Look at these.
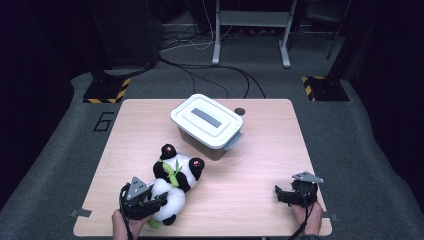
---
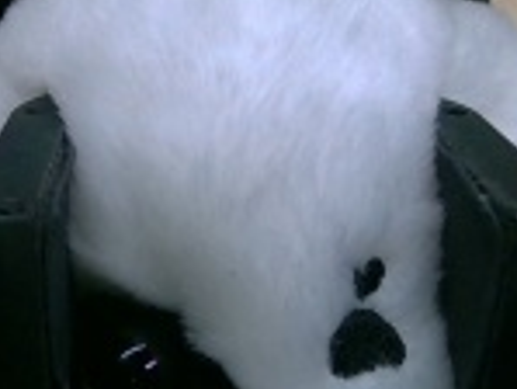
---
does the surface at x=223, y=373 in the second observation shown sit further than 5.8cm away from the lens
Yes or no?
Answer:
yes
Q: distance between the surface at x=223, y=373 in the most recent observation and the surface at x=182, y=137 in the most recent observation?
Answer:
My estimate is 2.7cm.
